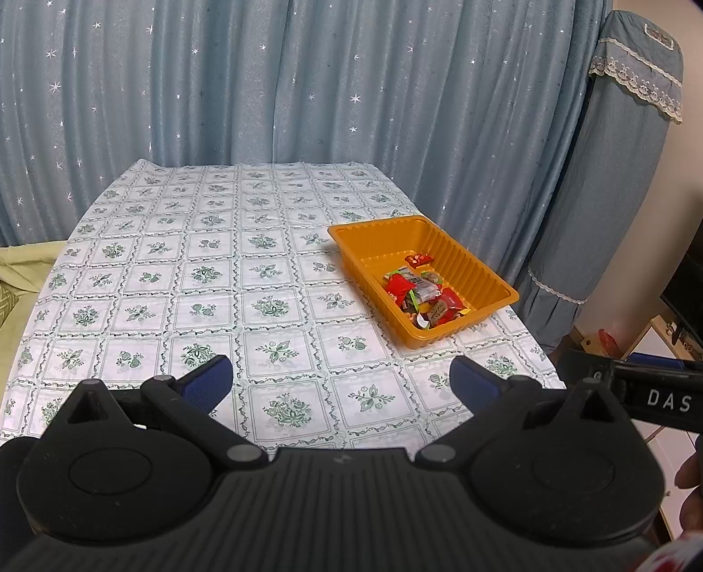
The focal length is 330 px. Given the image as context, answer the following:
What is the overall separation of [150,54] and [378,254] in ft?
2.833

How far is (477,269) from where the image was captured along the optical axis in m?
0.538

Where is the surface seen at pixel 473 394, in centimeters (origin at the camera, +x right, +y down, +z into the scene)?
(4.6, 4.1, 11.5)

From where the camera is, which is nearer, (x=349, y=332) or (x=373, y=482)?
(x=373, y=482)

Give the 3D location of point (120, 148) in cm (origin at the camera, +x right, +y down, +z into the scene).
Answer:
(-72.5, -42.9, 79.1)

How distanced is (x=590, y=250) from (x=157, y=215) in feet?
5.106

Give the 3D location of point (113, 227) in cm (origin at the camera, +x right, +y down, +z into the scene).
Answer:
(-50.9, -12.2, 57.3)

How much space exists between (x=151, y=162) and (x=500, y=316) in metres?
1.014

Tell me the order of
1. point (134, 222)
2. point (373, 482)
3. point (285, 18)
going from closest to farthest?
point (373, 482), point (134, 222), point (285, 18)

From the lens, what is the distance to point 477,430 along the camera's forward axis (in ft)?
0.228

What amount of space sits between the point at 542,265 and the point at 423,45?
106.5 centimetres

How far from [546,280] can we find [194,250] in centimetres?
142.4

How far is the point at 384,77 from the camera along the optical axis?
0.883 meters

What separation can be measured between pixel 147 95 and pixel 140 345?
785mm

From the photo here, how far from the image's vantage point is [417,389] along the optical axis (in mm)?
406

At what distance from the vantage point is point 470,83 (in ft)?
3.058

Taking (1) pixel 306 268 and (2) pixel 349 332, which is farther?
(1) pixel 306 268

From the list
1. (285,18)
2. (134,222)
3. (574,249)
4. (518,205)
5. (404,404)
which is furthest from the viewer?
(518,205)

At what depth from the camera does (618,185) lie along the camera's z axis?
96.4cm

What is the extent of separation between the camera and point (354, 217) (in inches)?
28.82

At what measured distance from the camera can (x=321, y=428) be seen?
1.137 ft

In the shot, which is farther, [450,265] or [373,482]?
[450,265]

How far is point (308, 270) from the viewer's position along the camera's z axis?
56.5cm
